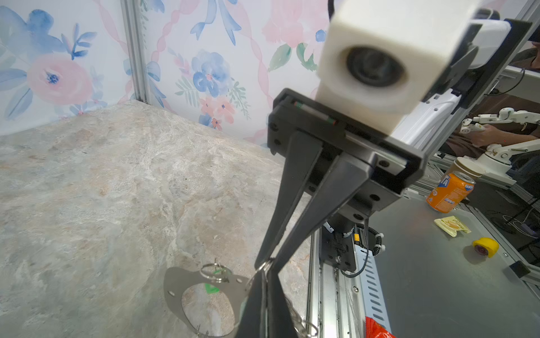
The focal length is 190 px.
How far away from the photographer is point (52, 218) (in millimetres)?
310

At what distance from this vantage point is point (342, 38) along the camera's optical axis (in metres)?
0.07

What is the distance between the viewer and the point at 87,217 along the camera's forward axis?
32.6cm

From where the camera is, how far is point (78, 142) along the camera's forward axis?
0.46m

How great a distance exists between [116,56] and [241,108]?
0.42 meters

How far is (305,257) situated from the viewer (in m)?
0.36

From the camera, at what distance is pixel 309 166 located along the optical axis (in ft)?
0.38

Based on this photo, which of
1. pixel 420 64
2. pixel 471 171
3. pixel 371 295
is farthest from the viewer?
pixel 471 171

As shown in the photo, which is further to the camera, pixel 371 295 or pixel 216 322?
pixel 371 295

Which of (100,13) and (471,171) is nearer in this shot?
(100,13)

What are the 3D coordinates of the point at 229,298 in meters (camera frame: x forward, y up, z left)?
(0.280, -0.176, 0.055)

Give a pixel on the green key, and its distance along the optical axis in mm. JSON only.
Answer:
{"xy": [211, 288], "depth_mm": 286}

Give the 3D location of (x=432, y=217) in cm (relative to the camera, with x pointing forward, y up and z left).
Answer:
(55.6, -12.6, -49.2)

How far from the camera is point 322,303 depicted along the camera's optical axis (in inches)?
12.15

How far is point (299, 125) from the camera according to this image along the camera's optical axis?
12.2cm

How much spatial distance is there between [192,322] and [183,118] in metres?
0.58

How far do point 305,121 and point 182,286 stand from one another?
0.29 m

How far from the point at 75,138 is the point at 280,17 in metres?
0.60
